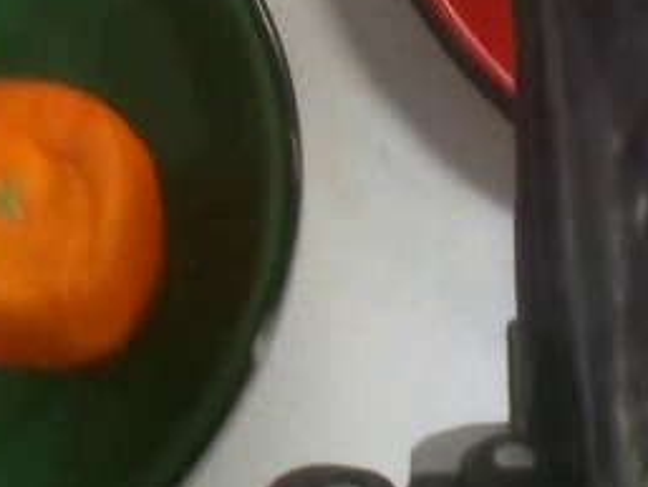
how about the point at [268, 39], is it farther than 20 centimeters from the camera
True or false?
True
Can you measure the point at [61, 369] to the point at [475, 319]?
Looks like 10.1 centimeters.
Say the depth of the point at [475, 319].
38.0 centimeters from the camera.
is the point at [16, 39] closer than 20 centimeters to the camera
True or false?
False
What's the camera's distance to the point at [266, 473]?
It's roughly 36.8 centimeters from the lens.
